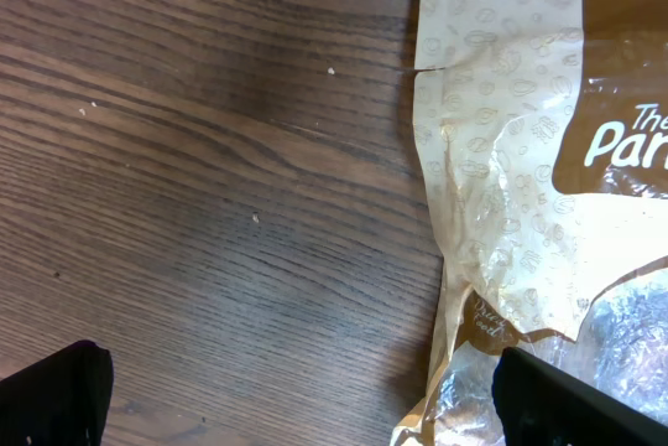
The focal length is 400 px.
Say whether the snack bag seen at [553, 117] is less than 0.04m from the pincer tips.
no
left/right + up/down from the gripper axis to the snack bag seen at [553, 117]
right by 0.072m, up by 0.050m
